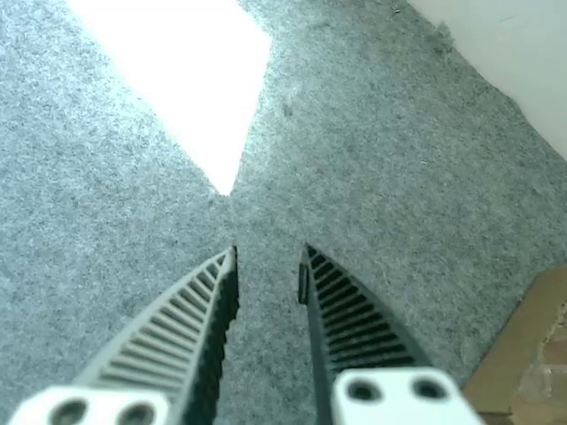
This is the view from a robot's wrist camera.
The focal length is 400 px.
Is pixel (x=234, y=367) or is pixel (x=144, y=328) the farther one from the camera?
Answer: pixel (x=234, y=367)
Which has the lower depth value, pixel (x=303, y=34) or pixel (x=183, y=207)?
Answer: pixel (x=183, y=207)
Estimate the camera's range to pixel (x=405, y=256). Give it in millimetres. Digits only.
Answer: 296
